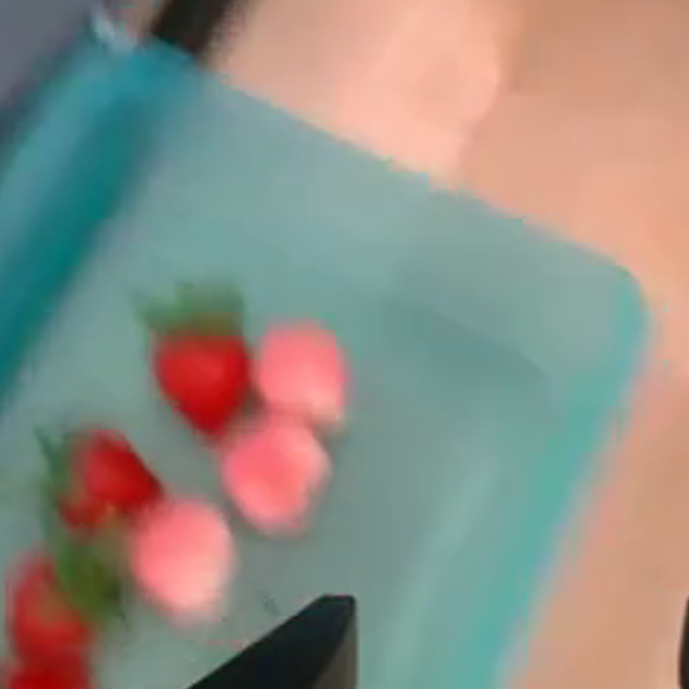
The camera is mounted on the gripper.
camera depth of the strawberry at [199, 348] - 29.5 centimeters
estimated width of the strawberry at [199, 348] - 3.0 centimeters
